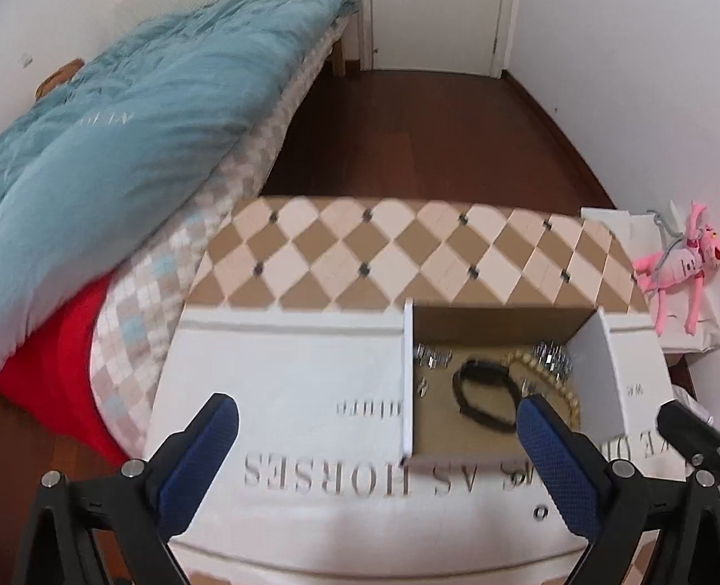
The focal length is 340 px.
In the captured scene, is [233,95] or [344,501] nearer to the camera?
[344,501]

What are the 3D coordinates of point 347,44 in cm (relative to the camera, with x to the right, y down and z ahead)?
(-9.7, -155.0, 171.0)

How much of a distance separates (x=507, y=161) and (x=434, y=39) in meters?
1.126

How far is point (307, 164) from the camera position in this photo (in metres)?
1.239

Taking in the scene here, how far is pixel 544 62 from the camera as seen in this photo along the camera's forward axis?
1.269 meters

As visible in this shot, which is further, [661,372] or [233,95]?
[233,95]

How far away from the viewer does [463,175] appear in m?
1.182

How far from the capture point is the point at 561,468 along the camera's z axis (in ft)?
0.235

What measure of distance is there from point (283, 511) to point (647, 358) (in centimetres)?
41.5

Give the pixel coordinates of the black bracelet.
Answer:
(484, 392)

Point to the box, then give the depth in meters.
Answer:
(500,320), 0.273 meters

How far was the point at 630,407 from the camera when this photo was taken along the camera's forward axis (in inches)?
10.12

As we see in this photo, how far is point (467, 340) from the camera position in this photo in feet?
0.990

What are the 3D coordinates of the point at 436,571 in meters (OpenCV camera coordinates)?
(0.058, 0.223, 0.198)

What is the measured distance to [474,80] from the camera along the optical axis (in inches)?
70.09

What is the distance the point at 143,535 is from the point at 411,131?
5.079 ft

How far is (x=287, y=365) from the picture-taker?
311 mm

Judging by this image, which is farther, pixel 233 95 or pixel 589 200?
pixel 589 200

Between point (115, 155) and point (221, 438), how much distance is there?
1.240 ft
